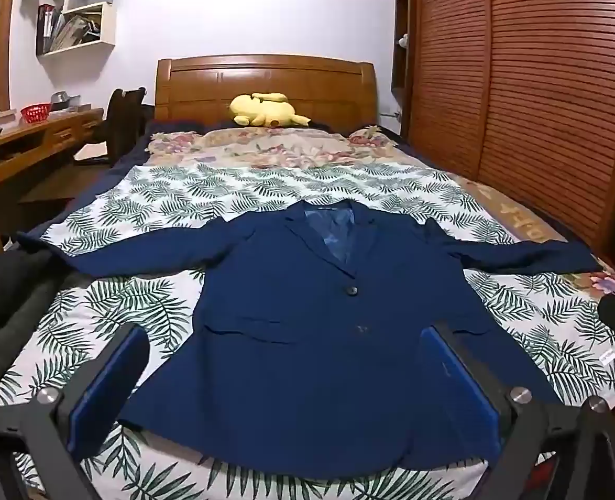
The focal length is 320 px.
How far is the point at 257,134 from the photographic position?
167.0 centimetres

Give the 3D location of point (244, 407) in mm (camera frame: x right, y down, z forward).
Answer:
(-60, 156, 286)

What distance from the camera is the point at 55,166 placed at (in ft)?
4.313

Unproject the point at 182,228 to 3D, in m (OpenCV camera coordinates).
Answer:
(-0.259, -0.044, 0.633)

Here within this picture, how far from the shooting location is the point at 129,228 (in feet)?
2.178

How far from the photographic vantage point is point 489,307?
0.505m

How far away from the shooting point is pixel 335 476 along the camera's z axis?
0.763ft

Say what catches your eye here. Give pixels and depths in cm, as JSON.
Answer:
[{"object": "bed", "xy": [550, 330], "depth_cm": 42.0}, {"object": "jacket", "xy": [315, 330], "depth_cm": 42.8}]

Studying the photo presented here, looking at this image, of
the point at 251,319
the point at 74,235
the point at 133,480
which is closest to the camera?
the point at 133,480

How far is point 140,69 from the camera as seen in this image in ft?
5.571

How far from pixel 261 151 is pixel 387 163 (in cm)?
64.4

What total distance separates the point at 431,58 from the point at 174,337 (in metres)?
1.782

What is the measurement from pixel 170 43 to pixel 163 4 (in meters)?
0.302

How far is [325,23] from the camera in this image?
5.899 feet

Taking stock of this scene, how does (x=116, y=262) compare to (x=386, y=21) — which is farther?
(x=386, y=21)

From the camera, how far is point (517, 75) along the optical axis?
0.875 metres

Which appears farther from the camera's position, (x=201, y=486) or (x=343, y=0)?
(x=343, y=0)

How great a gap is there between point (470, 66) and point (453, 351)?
4.999 feet
